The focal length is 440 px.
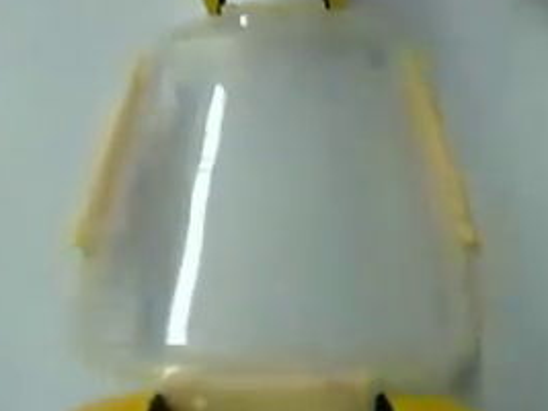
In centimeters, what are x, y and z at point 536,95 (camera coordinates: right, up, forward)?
(17.5, 7.2, 24.3)

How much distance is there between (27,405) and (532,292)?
0.23m

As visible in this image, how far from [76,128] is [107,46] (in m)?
0.09

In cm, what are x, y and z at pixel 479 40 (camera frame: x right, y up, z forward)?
(15.3, 12.2, 27.9)

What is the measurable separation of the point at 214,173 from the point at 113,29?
188mm

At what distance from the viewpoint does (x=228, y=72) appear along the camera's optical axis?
250 mm

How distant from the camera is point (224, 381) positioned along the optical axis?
0.11m

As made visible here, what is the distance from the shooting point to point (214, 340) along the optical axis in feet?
0.55

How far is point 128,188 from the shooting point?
21.0cm

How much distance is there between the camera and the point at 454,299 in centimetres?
17.1

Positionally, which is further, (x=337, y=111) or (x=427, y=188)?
(x=337, y=111)

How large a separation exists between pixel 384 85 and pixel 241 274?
0.474 ft

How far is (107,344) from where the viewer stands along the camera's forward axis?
0.17m

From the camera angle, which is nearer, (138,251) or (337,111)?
(138,251)

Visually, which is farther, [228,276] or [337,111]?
[337,111]

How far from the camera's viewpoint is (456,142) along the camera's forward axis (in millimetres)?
222

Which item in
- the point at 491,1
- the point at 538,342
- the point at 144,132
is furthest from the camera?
the point at 491,1

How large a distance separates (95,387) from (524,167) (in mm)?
239

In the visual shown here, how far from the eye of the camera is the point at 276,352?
16.3cm

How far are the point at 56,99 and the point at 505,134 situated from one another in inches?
11.43

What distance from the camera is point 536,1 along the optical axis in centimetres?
32.0

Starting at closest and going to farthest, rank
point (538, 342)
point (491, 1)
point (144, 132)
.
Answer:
1. point (538, 342)
2. point (144, 132)
3. point (491, 1)

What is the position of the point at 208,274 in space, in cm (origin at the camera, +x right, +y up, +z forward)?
(-2.8, -3.0, 18.4)
